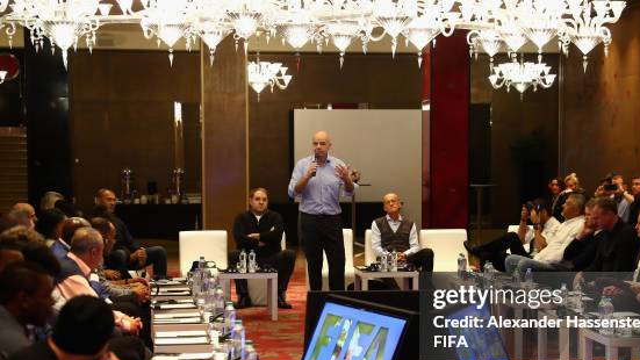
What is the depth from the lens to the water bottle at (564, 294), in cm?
770.7
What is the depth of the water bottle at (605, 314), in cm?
678.1
